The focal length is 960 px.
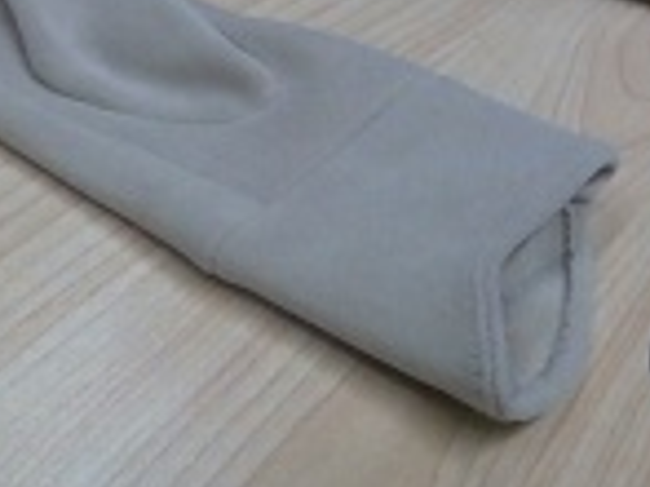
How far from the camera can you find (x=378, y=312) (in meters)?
0.19

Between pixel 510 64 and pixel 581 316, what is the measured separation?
99mm

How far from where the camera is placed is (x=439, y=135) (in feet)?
0.73

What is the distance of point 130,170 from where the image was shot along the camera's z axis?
209mm

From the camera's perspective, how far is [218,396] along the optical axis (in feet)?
0.55

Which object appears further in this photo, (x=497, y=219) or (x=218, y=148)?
(x=218, y=148)

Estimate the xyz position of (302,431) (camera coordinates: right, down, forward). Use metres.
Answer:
(-0.005, 0.031, 0.166)

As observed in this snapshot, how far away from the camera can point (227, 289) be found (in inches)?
7.40

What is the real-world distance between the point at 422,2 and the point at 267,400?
0.16 meters

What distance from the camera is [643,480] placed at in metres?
0.17

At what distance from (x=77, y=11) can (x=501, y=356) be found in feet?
0.46

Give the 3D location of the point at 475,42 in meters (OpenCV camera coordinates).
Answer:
(0.040, -0.056, 0.278)

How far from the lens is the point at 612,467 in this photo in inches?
6.81

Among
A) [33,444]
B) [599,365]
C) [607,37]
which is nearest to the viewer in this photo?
[33,444]

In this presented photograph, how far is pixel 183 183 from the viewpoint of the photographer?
20.9 centimetres

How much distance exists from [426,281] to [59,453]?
75 mm

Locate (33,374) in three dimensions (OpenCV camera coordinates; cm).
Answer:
(-5.0, 2.3, 16.3)

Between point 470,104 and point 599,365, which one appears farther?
point 470,104

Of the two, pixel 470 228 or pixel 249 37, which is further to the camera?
pixel 249 37

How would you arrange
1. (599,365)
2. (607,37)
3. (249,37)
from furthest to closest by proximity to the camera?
(607,37) > (249,37) > (599,365)

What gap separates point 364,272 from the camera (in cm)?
19.8
